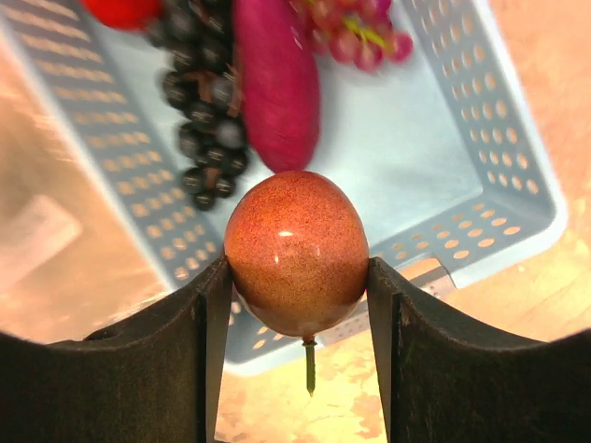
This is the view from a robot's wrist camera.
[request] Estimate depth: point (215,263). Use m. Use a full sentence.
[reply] The z-distance from the camera to point (215,263) is 0.136 m.
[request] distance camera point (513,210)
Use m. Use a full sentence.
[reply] Point (513,210) is at a depth of 0.208 m.
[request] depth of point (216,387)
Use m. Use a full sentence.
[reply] Relative to the camera, point (216,387) sits at a depth of 0.106 m.
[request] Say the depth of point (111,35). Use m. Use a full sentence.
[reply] From where the picture was taken, point (111,35) is about 0.255 m away.
